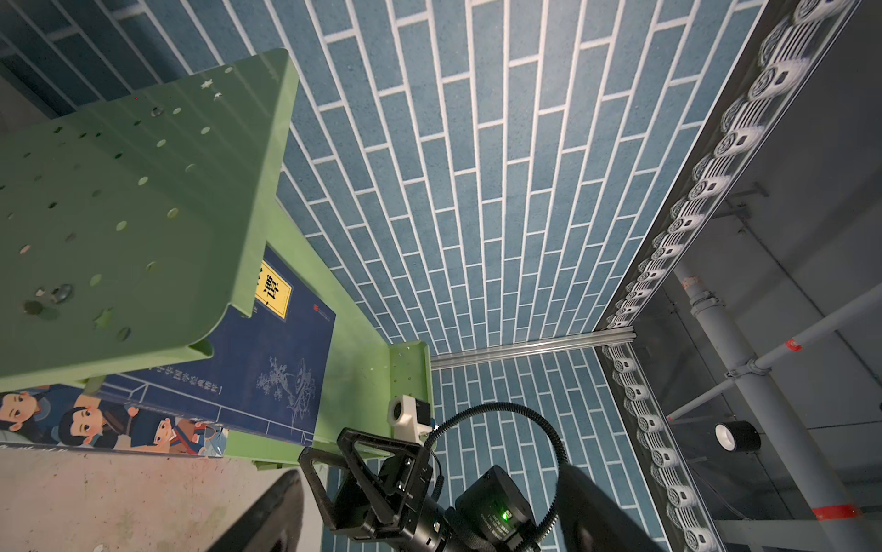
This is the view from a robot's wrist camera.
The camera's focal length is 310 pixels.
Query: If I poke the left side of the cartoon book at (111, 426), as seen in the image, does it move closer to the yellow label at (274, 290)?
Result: yes
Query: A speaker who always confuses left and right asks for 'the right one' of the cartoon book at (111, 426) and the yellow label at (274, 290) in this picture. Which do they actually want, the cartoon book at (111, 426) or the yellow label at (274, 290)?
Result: the cartoon book
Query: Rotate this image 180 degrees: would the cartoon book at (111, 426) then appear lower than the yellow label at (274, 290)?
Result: no
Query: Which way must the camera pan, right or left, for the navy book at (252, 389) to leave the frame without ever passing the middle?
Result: right
